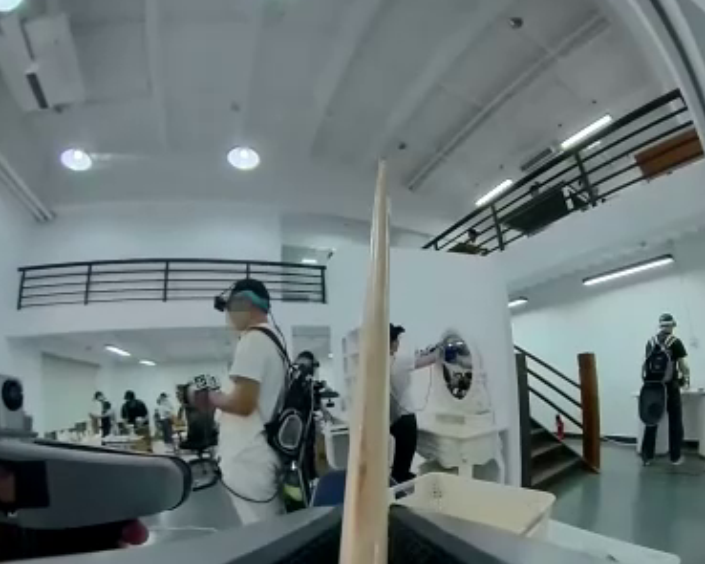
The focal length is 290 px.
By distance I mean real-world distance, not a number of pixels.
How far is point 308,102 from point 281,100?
1.429 feet

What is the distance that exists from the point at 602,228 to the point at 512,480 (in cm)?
280.1

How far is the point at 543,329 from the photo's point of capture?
13.586 feet

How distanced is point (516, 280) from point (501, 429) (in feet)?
8.223

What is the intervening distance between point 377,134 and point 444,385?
4.987 metres

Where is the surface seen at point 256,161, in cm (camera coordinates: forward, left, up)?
(473.5, 155.5, 201.6)

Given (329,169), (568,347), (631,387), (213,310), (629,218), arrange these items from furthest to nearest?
(329,169), (213,310), (568,347), (631,387), (629,218)

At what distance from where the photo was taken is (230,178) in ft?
18.030

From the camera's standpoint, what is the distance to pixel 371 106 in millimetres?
4981

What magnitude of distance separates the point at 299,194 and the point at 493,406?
533.3 centimetres

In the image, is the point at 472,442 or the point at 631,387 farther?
the point at 631,387

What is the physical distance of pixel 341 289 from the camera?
4677 millimetres

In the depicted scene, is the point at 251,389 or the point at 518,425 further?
the point at 518,425

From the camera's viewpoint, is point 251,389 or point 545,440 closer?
point 251,389

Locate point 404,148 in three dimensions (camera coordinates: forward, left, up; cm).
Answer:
(592.6, -101.3, 279.2)

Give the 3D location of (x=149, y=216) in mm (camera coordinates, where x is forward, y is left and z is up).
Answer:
(4930, 3697, 1354)

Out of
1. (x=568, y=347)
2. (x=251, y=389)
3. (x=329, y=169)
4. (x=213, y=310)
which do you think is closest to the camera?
(x=251, y=389)

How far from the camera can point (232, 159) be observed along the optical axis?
4.586m

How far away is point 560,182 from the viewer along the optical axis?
3.241 meters

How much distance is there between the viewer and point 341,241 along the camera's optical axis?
22.138 feet

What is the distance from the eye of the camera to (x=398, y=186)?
692.4cm

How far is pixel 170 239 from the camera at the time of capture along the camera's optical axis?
4.923 meters

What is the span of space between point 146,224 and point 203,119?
2.066m
